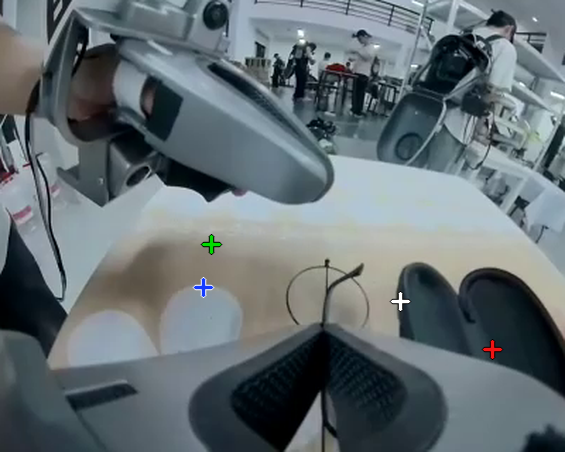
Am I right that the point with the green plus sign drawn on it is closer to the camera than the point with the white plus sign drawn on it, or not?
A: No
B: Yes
A
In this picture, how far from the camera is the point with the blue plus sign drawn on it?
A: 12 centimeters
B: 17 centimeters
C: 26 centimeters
B
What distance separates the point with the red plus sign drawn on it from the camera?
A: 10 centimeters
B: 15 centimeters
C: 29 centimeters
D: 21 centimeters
A
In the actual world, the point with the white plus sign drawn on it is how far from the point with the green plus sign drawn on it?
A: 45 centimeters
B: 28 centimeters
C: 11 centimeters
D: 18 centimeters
D
